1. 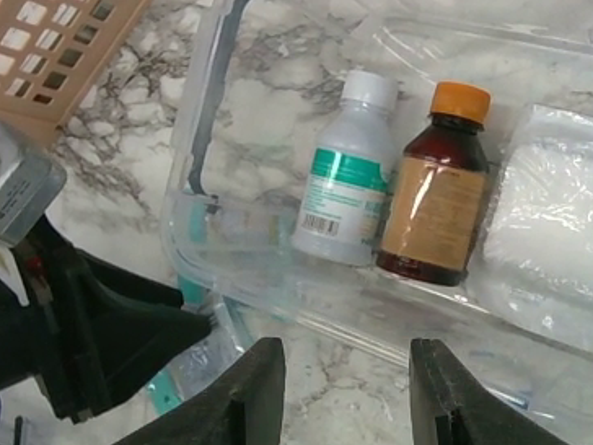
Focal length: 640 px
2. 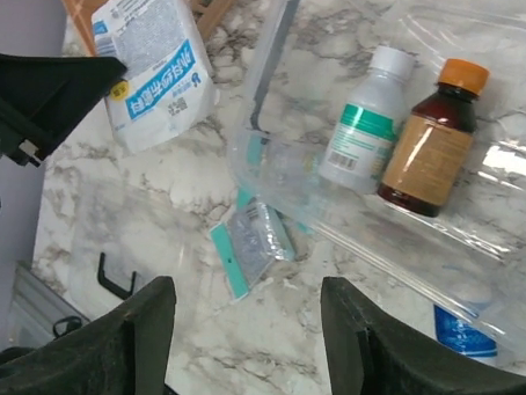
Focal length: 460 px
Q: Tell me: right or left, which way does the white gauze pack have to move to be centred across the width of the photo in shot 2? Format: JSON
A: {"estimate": "right"}
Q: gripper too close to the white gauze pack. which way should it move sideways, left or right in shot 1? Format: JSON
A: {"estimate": "left"}
